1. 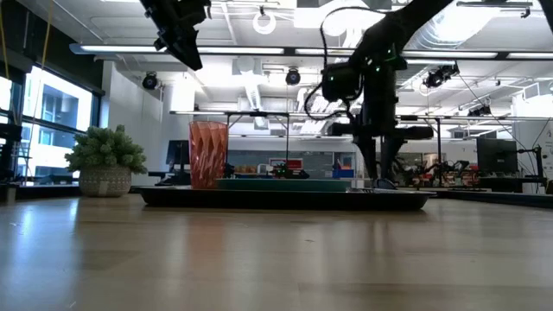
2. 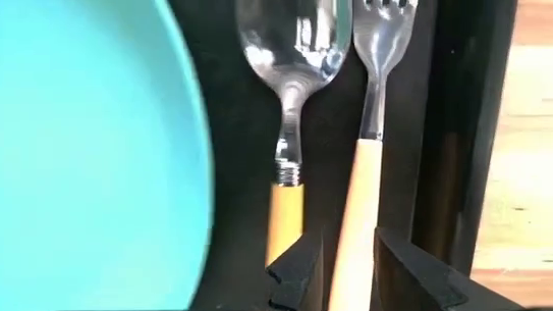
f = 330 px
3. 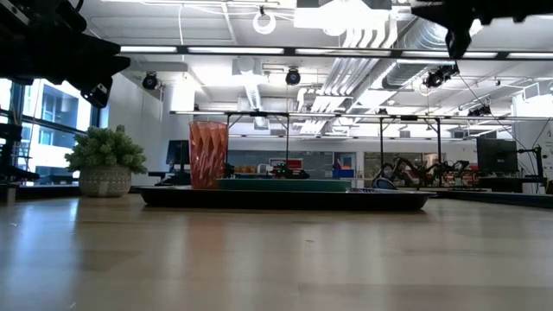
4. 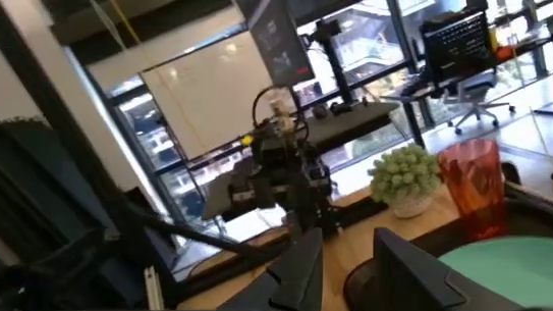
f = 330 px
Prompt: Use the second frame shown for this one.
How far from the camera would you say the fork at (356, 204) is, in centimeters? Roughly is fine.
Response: 14 centimetres

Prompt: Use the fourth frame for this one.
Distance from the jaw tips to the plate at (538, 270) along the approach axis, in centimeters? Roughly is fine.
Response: 27 centimetres

